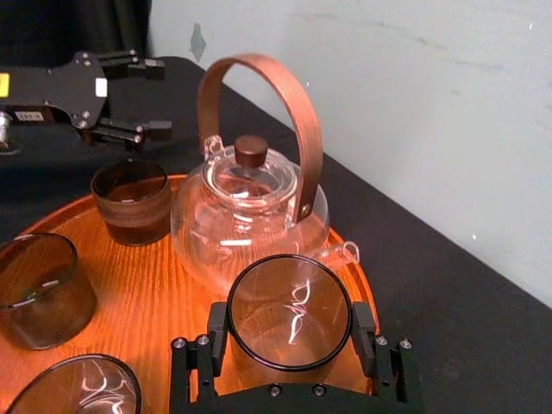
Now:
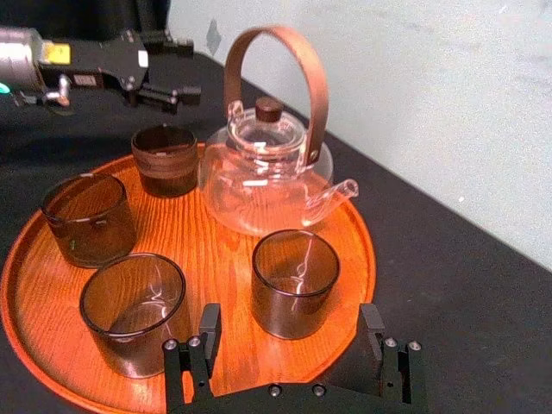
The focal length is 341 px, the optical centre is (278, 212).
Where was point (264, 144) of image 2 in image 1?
[246, 195]
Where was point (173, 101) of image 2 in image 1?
[138, 139]
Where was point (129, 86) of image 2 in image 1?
[83, 124]
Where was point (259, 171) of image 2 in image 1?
[240, 228]
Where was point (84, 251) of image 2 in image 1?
[28, 331]
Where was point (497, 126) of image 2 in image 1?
[519, 159]
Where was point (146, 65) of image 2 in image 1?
[104, 94]
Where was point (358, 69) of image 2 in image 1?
[355, 84]
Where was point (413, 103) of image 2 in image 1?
[419, 127]
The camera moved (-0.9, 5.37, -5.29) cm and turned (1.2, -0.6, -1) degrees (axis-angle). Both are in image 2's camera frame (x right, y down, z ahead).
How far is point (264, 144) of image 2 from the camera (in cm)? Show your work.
Same point in image 1: (246, 195)
Lens distortion: small
Corrected for the turn = (246, 195) rotated by (-1.2, 0.6, 1) degrees = (250, 202)
Shift in y = 202 − 144 = 58 px
Pixels from centre = 202 − 212 = -10 px
Depth = (focal length × move down − pixels from centre × move ahead) / shift = (341 × 5.37 − (-10) × (-5.29)) / 58 = (1831.17 − 52.9) / 58 = 1778.27 / 58 = 30.7 cm
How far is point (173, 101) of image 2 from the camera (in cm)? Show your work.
Same point in image 1: (138, 139)
Lens distortion: small
Corrected for the turn = (138, 139) rotated by (-1.2, 0.6, 1) degrees = (144, 144)
Shift in y = 144 − 101 = 43 px
Pixels from centre = 144 − 212 = -68 px
Depth = (focal length × move down − pixels from centre × move ahead) / shift = (341 × 5.37 − (-68) × (-5.29)) / 43 = (1831.17 − 359.72) / 43 = 1471.45 / 43 = 34.2 cm
